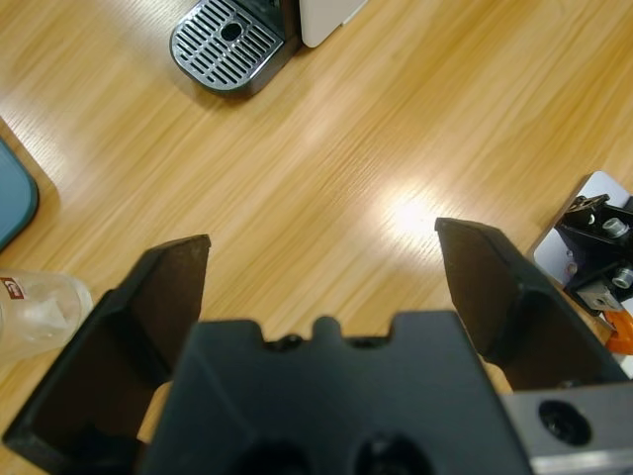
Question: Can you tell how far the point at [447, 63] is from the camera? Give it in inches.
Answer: approx. 11 inches

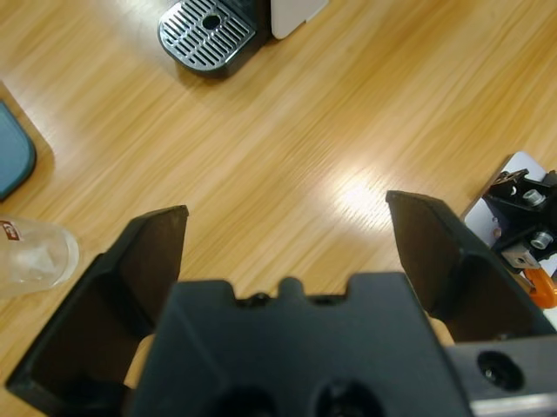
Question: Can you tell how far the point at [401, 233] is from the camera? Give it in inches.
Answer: approx. 4 inches

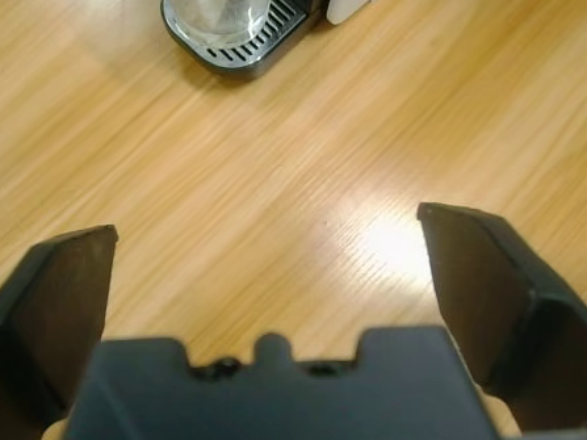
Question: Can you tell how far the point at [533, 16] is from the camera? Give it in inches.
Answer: approx. 13 inches

